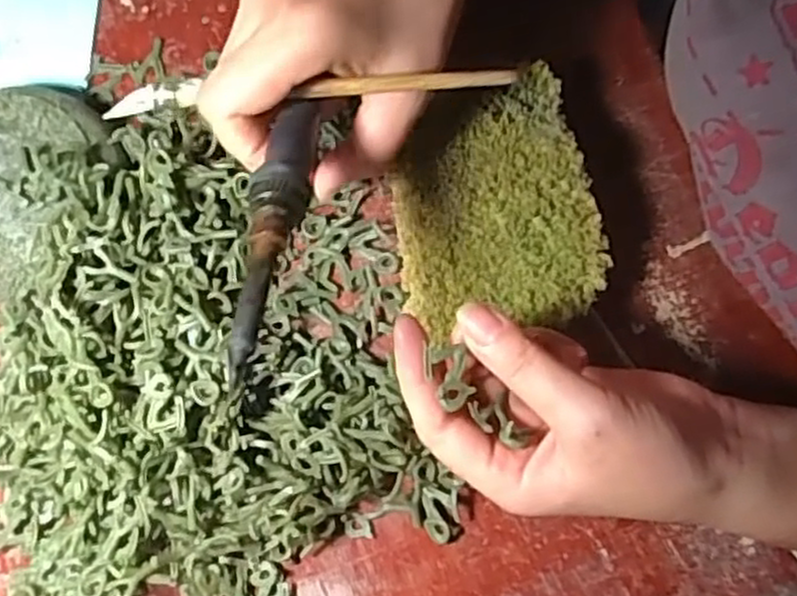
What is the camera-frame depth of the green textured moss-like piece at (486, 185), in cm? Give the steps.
Edges: (450, 94), (522, 325)
Real size across the line of sight ≈ 11.2 cm
Apparent size = sqrt((522 - 450)^2 + (325 - 94)^2) = 242 px
Focal length ≈ 760 px
Depth = focal length * real size / apparent size = 760 * 11.2 / 242 = 35.2 cm
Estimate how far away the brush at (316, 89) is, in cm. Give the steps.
Edges: (111, 107), (519, 71)
Real size across the line of sight ≈ 15.7 cm
Apparent size = sqrt((519 - 111)^2 + (107 - 71)^2) = 410 px
Depth = focal length * real size / apparent size = 760 * 15.7 / 410 = 29.1 cm
